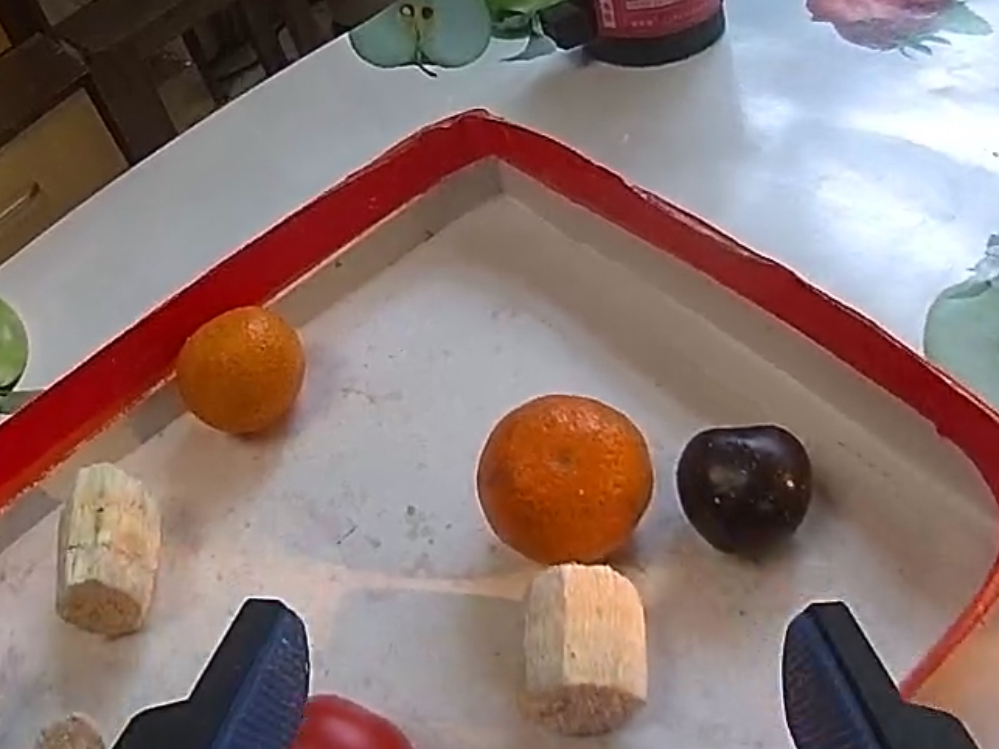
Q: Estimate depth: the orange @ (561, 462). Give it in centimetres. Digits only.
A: 19
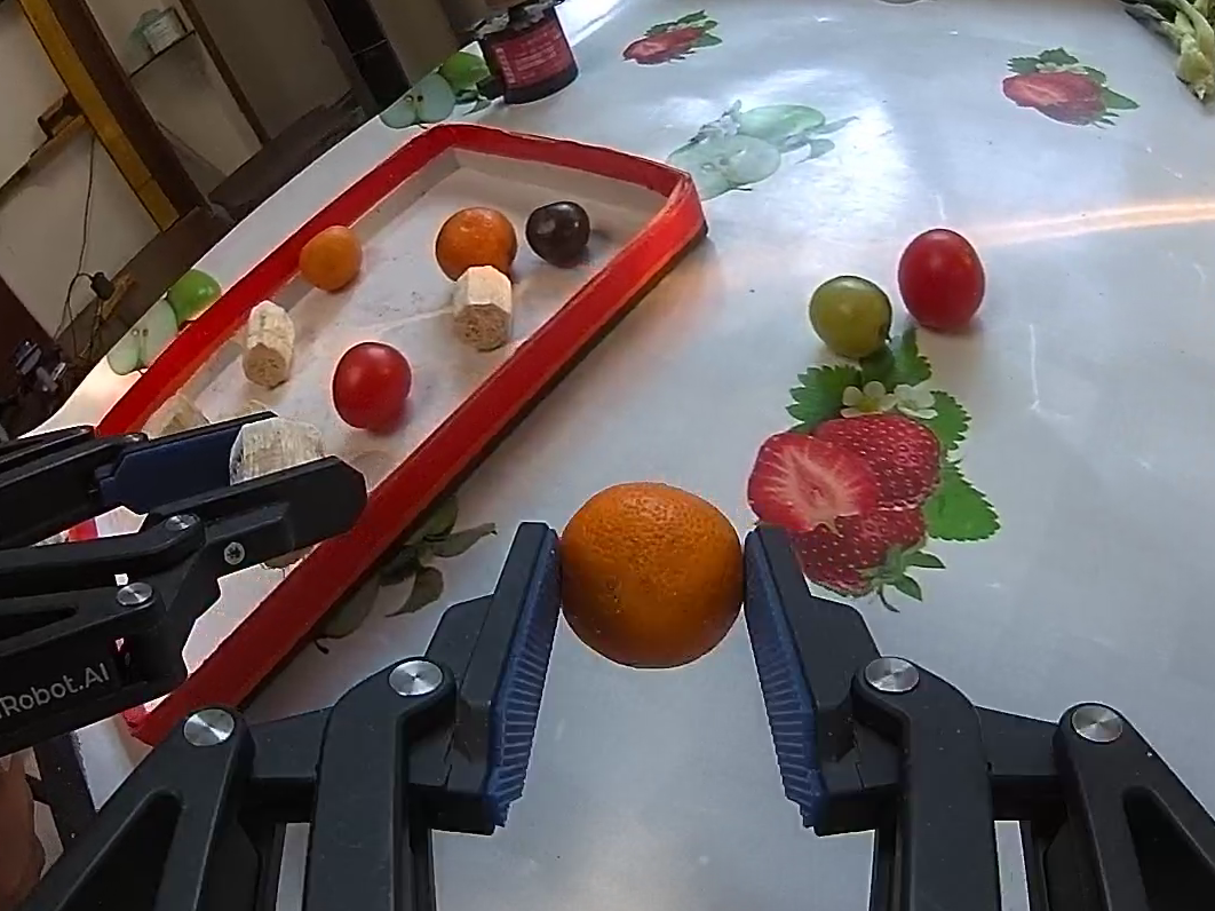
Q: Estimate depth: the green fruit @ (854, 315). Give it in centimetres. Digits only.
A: 22
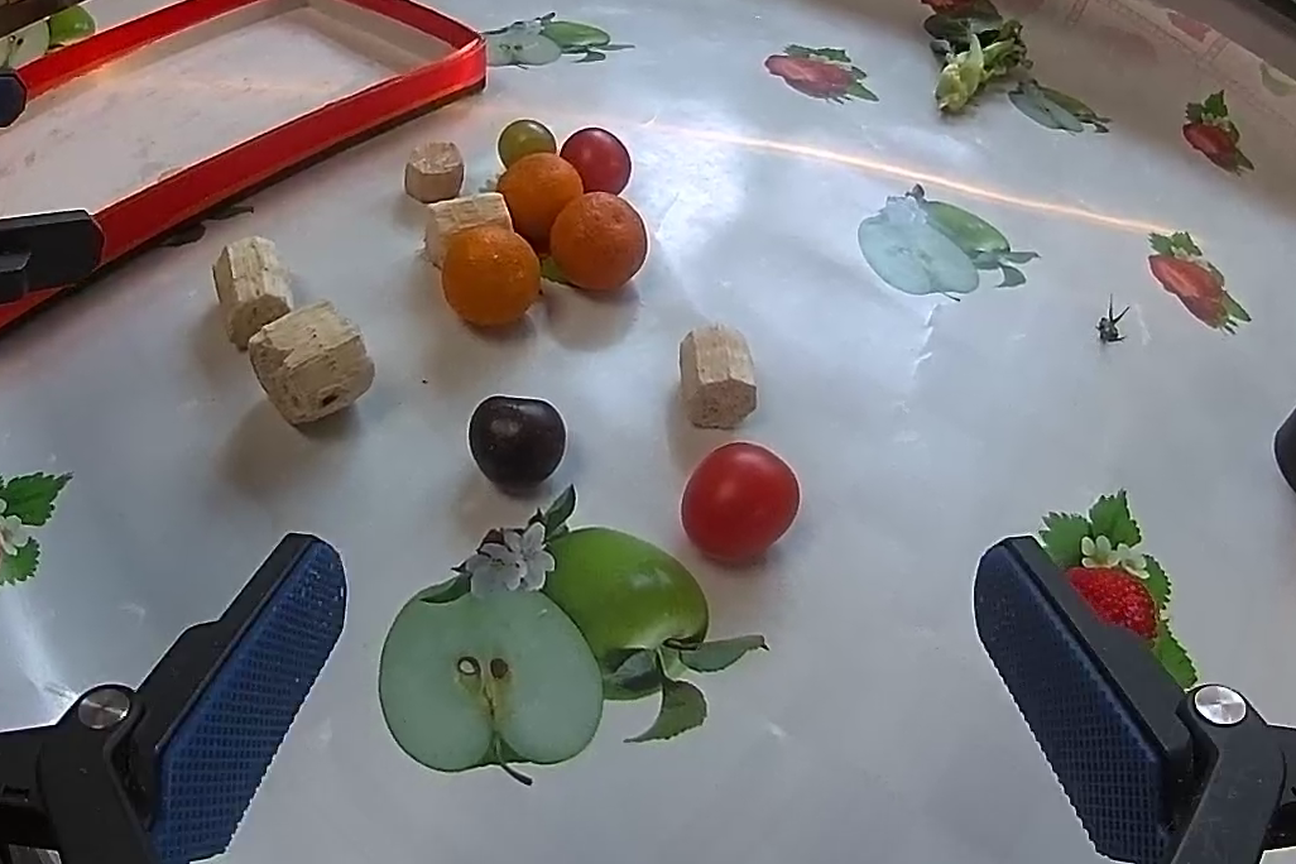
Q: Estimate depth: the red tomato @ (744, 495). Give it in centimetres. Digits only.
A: 21
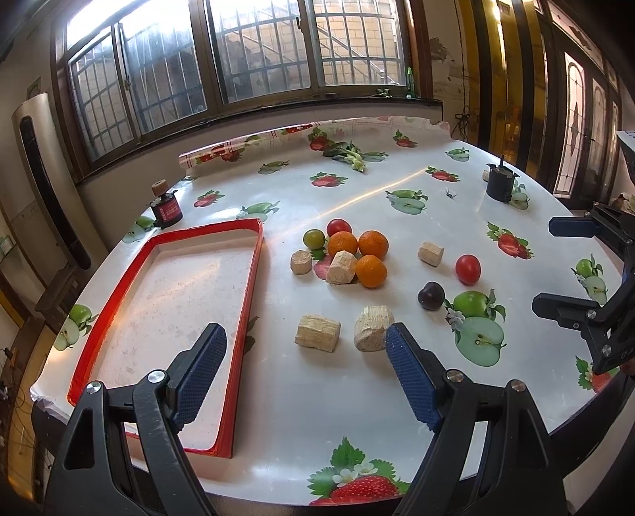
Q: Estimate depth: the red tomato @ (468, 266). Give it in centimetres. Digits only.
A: 23
